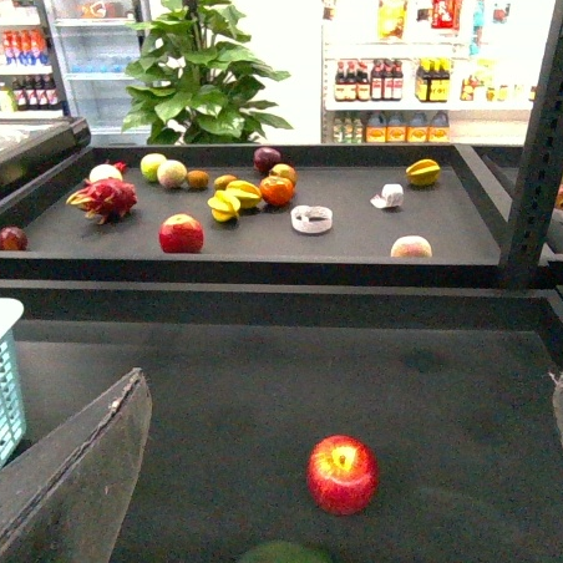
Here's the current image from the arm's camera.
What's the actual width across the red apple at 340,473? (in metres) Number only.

0.08

